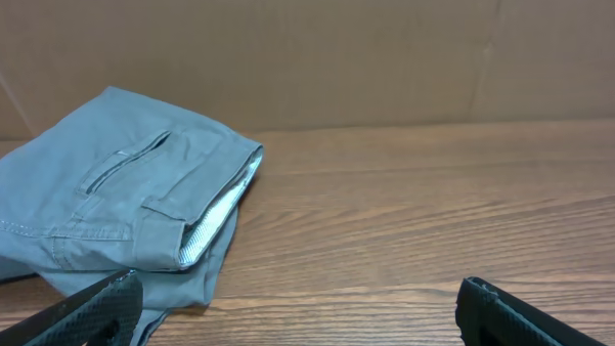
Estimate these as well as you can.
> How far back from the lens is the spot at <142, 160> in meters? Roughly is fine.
Roughly 0.35 m from the viewpoint.
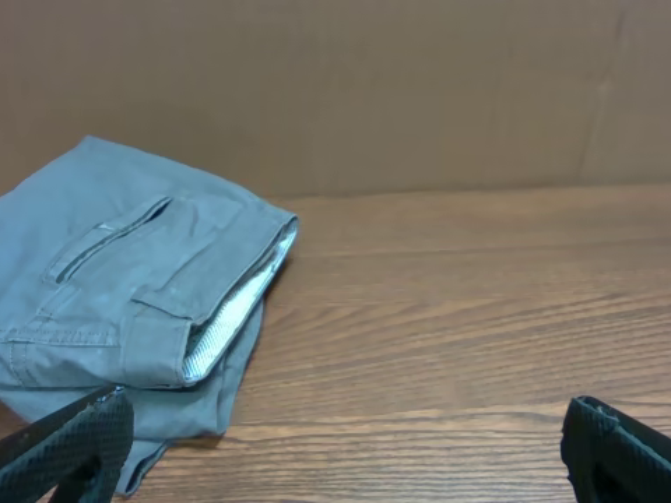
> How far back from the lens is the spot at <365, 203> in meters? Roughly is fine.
Roughly 0.59 m from the viewpoint.
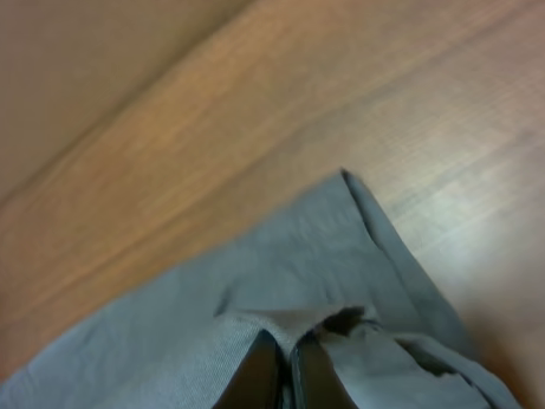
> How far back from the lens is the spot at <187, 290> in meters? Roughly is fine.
Roughly 0.37 m from the viewpoint.
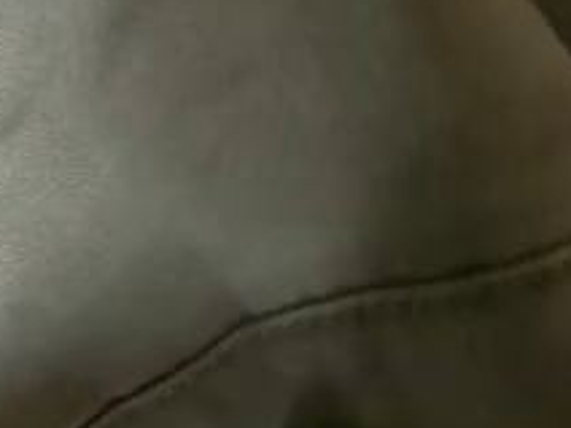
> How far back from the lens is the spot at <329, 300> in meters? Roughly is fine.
Roughly 0.10 m from the viewpoint.
